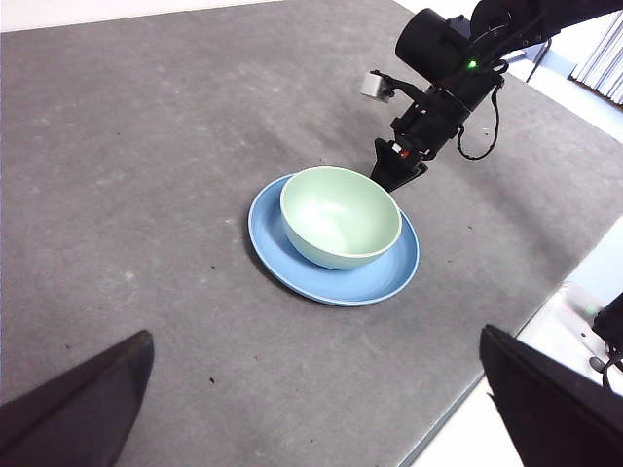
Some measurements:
Report the depth value at the surface at column 520, row 43.
43.9 centimetres
Which one is less deep in the scene, the surface at column 18, row 414 or the surface at column 37, row 187?
the surface at column 18, row 414
How much more remote from the camera is the surface at column 287, row 157 than the plate at column 292, row 268?
13.7 centimetres
the surface at column 24, row 29 or the surface at column 191, row 258 nearer to camera
the surface at column 191, row 258
Using depth, how far is the bowl at column 341, row 217 from the plate at column 292, row 268?
10.7 centimetres
